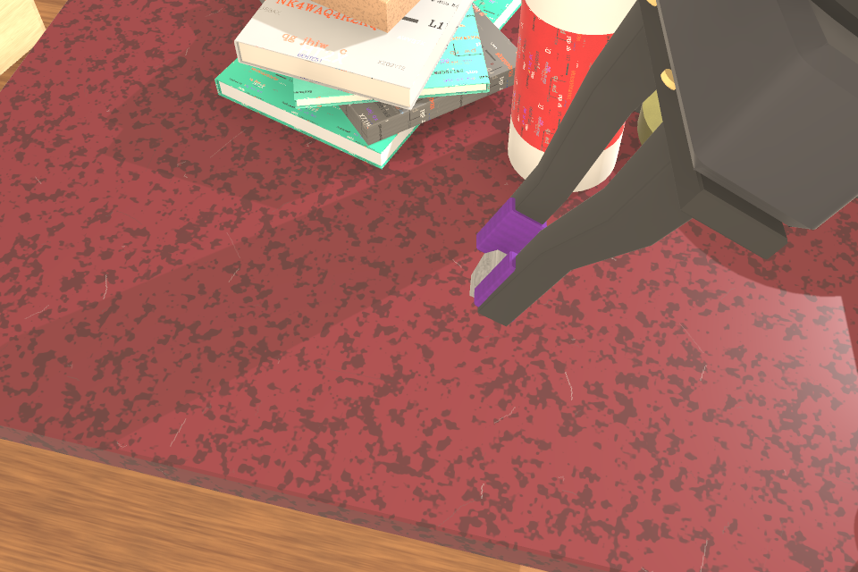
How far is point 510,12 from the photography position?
85.3 cm

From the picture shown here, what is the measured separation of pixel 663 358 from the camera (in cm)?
64.5

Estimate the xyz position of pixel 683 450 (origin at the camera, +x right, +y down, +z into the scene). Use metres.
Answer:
(0.165, 0.106, 0.605)

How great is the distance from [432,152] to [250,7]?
0.248 m

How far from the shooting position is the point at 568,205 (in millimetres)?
725

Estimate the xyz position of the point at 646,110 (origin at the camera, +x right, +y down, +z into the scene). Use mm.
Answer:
(175, -141, 750)

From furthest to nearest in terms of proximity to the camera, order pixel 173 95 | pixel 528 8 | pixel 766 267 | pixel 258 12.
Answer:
1. pixel 173 95
2. pixel 258 12
3. pixel 766 267
4. pixel 528 8

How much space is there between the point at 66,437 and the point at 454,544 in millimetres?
262

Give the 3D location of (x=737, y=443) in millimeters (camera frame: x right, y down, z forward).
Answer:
(201, 103, 608)

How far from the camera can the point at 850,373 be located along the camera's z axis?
2.093 feet

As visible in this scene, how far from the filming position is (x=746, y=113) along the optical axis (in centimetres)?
15.4

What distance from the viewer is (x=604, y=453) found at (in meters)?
0.604

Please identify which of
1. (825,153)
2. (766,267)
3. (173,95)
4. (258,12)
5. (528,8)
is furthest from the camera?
(173,95)

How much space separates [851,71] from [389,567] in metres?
1.160

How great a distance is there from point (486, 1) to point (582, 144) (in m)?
0.640

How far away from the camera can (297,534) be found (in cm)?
125.6

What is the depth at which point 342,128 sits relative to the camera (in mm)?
748

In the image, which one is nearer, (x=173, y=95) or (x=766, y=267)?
(x=766, y=267)

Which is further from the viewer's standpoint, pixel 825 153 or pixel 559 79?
pixel 559 79

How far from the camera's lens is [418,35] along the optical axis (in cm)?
73.2

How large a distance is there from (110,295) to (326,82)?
23.1cm

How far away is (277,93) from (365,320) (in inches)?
8.94
